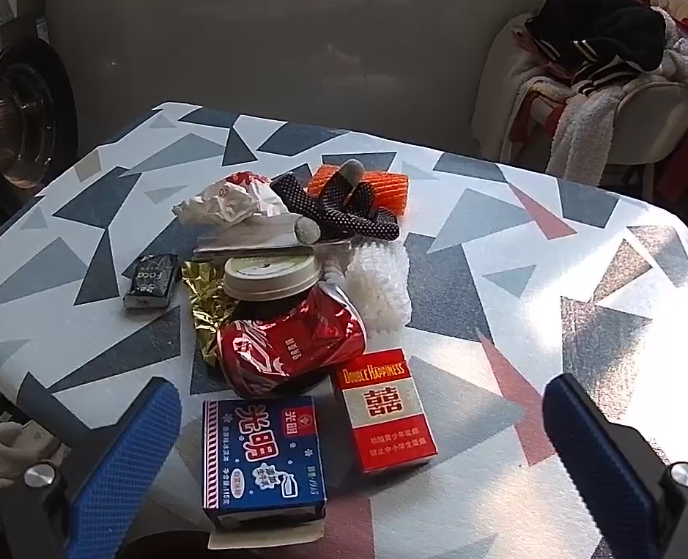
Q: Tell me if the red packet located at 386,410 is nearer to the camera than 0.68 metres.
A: yes
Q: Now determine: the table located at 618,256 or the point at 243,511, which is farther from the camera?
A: the table located at 618,256
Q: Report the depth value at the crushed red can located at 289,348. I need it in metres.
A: 0.301 metres
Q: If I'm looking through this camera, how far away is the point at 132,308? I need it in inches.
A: 16.3 inches
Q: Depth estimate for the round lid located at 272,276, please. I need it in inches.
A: 14.1 inches
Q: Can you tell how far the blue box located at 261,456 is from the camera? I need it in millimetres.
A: 277 millimetres
